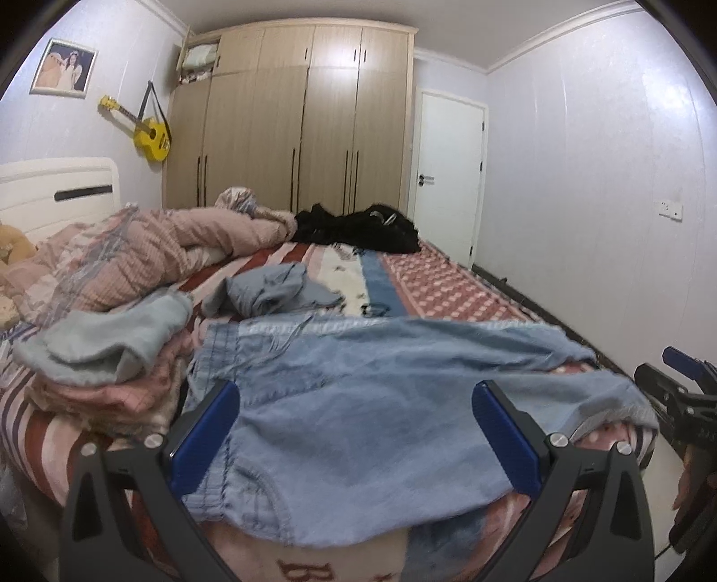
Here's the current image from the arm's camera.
Behind the surface at (325, 519), at a greater camera distance, sits the surface at (557, 266), by 150.0 centimeters.
Seen from the camera, the rumpled pink quilt near (134, 255) lies at a depth of 58.7 centimeters.
The range from the camera to the crumpled grey-blue garment near (273, 291) is 51.7 centimeters.
Seen from the camera, of the surface at (209, 101) and the surface at (386, 415) the further one is the surface at (209, 101).
